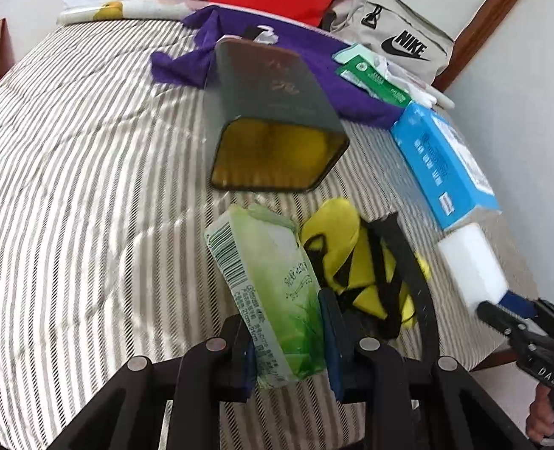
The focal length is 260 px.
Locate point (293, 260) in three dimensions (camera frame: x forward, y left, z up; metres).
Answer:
(0.107, -0.007, -0.014)

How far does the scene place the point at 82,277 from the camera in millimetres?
112

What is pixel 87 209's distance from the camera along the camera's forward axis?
5.17 inches

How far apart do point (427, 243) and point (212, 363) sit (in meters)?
0.232

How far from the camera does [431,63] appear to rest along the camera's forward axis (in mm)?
458

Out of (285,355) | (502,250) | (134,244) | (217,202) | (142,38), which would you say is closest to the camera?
(285,355)

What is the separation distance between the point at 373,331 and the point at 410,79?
21.49 inches

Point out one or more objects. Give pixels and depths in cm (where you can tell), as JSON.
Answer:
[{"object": "sponge", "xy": [471, 268], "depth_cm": 17.9}, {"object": "green tissue pack", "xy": [265, 286], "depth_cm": 9.0}, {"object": "dark green tin", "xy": [278, 120], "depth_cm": 13.0}, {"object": "striped bed", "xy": [62, 188]}]

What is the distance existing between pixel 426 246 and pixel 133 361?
9.84 inches

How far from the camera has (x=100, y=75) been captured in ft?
0.627

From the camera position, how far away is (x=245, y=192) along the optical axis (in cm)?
17.8

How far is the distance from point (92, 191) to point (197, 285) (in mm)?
94

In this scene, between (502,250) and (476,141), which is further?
(476,141)

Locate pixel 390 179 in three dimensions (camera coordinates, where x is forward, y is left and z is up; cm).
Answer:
(25.5, -11.9, 4.8)

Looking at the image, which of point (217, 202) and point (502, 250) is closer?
point (217, 202)

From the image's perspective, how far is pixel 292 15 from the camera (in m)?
0.384

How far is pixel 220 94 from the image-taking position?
0.455 feet

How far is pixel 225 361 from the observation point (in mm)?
74
